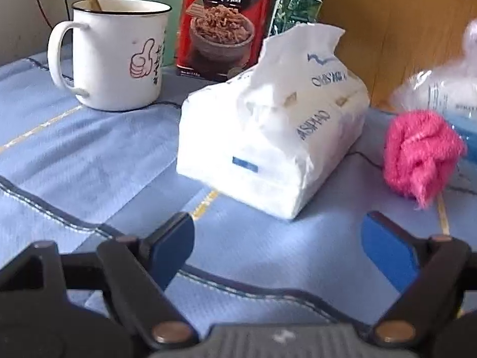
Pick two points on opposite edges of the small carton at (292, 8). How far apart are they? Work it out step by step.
Real span ≈ 4.7 cm
Edges: (274, 4), (318, 16)
Span in pixels = sqrt((318 - 274)^2 + (16 - 4)^2) = 46 px
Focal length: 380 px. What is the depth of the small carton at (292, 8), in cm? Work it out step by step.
Distance = focal length * real span / span in pixels = 380 * 4.7 / 46 = 38.8 cm
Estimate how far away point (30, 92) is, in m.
0.286
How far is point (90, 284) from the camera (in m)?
0.082
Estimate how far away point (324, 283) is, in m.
0.167
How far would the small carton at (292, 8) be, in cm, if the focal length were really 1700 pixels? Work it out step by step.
Distance = focal length * real span / span in pixels = 1700 * 4.7 / 46 = 173.7 cm
